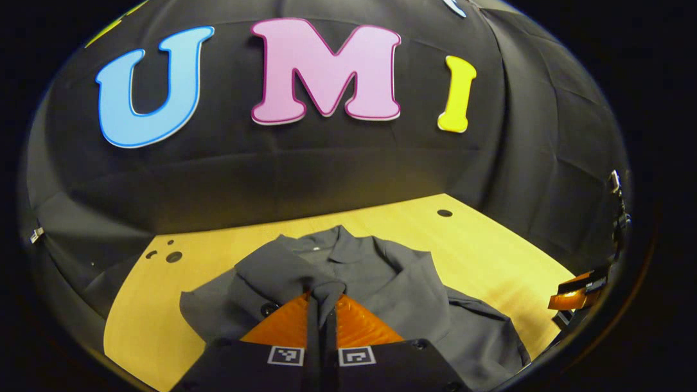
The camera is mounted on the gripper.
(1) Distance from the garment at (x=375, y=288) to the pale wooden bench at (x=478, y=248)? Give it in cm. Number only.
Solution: 31.6
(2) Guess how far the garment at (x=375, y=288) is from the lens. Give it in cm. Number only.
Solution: 36.0
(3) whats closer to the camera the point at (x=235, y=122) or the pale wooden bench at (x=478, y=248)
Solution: point at (x=235, y=122)
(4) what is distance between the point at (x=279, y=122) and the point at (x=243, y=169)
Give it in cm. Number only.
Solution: 15.2
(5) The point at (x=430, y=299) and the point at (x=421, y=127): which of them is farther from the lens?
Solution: point at (x=421, y=127)
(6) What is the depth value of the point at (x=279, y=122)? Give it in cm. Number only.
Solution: 39.9
